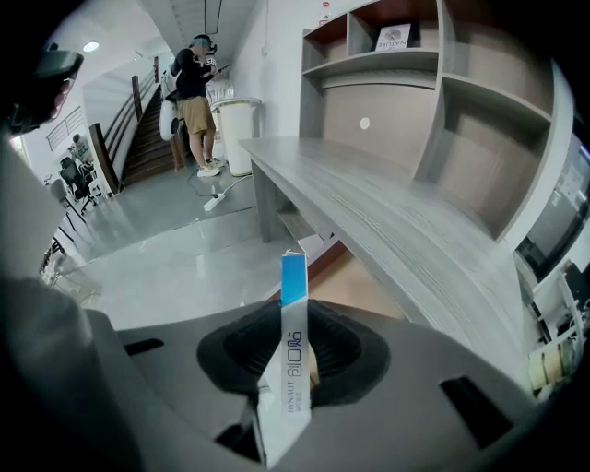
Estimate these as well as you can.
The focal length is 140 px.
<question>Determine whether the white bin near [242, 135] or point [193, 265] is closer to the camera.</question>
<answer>point [193, 265]</answer>
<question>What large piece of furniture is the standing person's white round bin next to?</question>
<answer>The bin is next to the end of a grey wood-grain desk with shelves.</answer>
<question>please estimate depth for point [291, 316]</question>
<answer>approximately 0.102 m</answer>
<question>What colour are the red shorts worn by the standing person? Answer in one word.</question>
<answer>Tan</answer>
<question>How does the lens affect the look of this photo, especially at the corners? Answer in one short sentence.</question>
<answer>The wide-angle lens bends straight lines, and the corners are dark.</answer>
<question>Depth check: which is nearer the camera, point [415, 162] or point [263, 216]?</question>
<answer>point [415, 162]</answer>
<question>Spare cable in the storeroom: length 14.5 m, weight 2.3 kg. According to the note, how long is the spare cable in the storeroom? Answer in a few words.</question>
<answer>14.5 m</answer>
